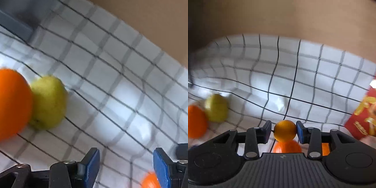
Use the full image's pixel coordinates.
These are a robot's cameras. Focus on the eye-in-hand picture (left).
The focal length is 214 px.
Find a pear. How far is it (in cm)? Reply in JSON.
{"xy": [49, 102], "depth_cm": 23.7}
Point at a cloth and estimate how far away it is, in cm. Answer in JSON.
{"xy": [96, 55], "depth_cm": 32.0}
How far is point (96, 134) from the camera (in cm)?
30.3
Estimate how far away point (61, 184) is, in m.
0.078
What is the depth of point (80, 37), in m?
0.319
